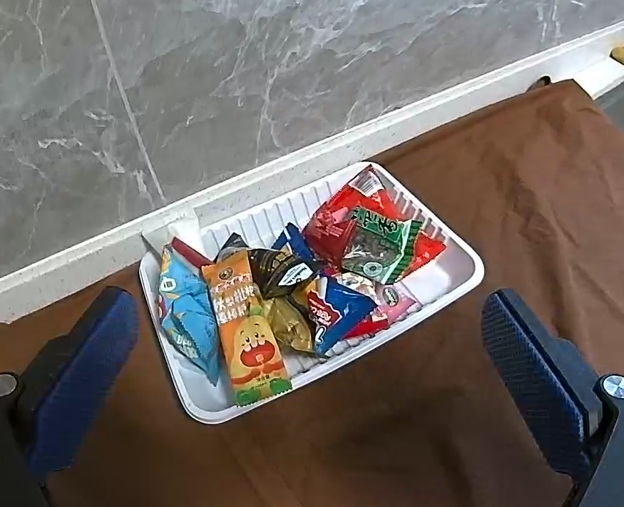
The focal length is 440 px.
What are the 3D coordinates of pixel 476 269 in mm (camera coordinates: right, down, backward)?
(143, 18, -369)

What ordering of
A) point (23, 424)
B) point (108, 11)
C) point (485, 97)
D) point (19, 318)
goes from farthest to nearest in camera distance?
1. point (485, 97)
2. point (19, 318)
3. point (108, 11)
4. point (23, 424)

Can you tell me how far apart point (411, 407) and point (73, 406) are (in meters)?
0.29

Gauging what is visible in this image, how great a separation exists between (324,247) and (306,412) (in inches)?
5.58

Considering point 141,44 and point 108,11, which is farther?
point 141,44

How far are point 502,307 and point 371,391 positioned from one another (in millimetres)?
256

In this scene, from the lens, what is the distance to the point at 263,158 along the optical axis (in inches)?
17.40

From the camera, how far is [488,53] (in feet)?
1.67

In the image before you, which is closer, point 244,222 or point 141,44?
point 141,44

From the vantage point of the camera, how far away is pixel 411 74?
468 millimetres

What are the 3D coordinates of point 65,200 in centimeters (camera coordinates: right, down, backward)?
(-22.5, -4.1, -35.8)

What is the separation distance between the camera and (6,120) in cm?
28.2

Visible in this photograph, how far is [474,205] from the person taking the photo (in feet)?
1.50

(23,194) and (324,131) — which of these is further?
(324,131)

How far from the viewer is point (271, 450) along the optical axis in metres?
0.32

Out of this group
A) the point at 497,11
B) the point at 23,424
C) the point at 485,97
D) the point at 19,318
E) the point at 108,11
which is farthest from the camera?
the point at 485,97

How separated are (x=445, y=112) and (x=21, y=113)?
468mm

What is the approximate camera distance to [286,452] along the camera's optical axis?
313 millimetres

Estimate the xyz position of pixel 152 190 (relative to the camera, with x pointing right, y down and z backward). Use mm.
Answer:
(-153, -56, -400)

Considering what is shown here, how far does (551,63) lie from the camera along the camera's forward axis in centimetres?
57.7

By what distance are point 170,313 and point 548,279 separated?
34.1cm

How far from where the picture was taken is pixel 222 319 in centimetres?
34.2

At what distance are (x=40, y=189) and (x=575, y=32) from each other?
80.2cm
